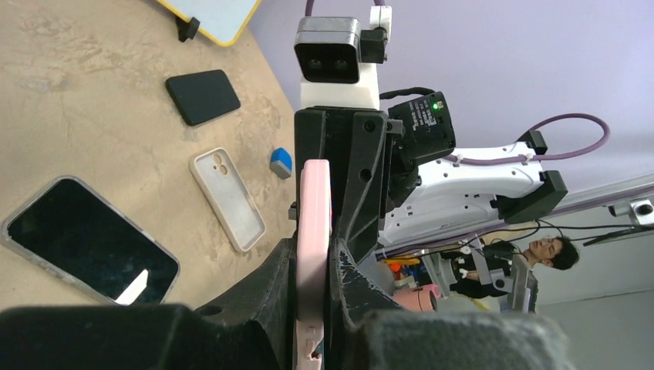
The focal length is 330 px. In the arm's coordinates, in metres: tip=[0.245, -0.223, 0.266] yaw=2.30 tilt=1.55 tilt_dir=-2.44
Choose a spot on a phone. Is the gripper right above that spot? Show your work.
Phone: pixel (66, 230)
Spot straight below the gripper: (31, 336)
Gap right in the image ≈ -0.021 m (as if seen from straight overhead; perspective puts the point's pixel right of the landing spot)
Gap up in the image ≈ 0.078 m
Image right, in the arm's axes = (cos(yaw), sin(yaw)) = (cos(2.30), sin(2.30)) = (-0.666, 0.746)
Image up, in the arm's axes = (-sin(yaw), cos(yaw)) = (-0.746, -0.666)
Move = gap right · image right + gap up · image up = -0.021 · (-0.666, 0.746) + 0.078 · (-0.746, -0.666) = (-0.044, -0.068) m
New position = tip + move = (0.245, -0.223) + (-0.044, -0.068) = (0.201, -0.291) m
Length of the move = √((-0.044)² + (-0.068)²) = 0.081 m
Lined up (within 0.02 m)? 0.081 ≥ 0.02, so no
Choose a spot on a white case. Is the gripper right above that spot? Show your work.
White case: pixel (214, 171)
Spot straight below the gripper: (31, 336)
Gap right in the image ≈ 0.103 m
Gap up in the image ≈ 0.252 m
Image right, in the arm's axes = (cos(yaw), sin(yaw)) = (cos(2.30), sin(2.30)) = (-0.666, 0.746)
Image up, in the arm's axes = (-sin(yaw), cos(yaw)) = (-0.746, -0.666)
Move = gap right · image right + gap up · image up = 0.103 · (-0.666, 0.746) + 0.252 · (-0.746, -0.666) = (-0.257, -0.091) m
New position = tip + move = (0.245, -0.223) + (-0.257, -0.091) = (-0.012, -0.314) m
Length of the move = √((-0.257)² + (-0.091)²) = 0.273 m
Lined up (within 0.02 m)? 0.273 ≥ 0.02, so no
